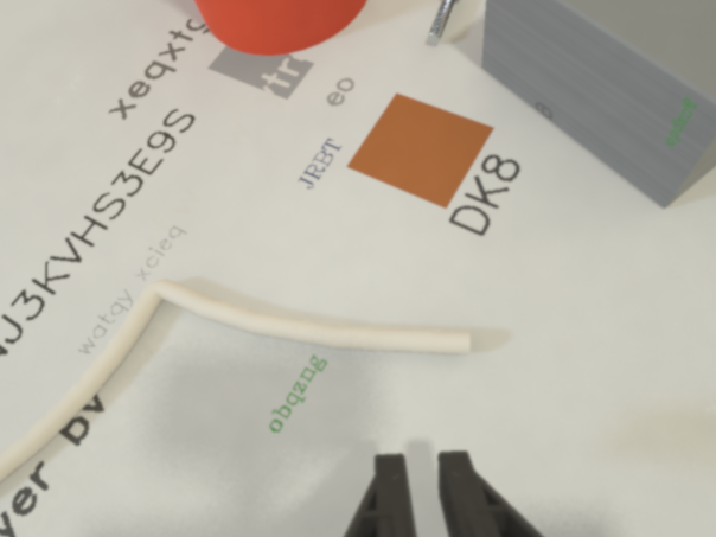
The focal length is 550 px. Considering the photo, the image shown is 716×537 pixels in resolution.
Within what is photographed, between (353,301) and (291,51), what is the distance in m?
0.109

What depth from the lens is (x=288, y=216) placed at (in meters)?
0.185

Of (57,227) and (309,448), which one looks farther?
(57,227)

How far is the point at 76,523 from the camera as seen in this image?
0.154 m

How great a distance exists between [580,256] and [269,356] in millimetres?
98

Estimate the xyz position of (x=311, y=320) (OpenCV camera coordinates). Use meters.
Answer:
(-0.014, 0.016, 0.168)

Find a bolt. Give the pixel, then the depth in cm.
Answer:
(443, 14), 20.4 cm

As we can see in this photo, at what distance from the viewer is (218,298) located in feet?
0.578

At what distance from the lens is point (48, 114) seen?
8.77 inches

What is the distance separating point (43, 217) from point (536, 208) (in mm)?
173

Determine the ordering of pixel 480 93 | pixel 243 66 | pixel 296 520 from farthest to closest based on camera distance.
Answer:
1. pixel 243 66
2. pixel 480 93
3. pixel 296 520

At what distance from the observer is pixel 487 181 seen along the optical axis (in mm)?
178

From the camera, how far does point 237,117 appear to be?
0.206 metres

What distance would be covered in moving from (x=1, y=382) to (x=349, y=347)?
0.113 metres

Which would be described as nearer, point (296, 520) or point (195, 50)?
point (296, 520)

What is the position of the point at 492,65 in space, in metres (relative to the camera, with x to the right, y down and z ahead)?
(0.047, -0.071, 0.191)

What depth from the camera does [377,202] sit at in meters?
0.182

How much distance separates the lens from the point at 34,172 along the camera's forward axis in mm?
211
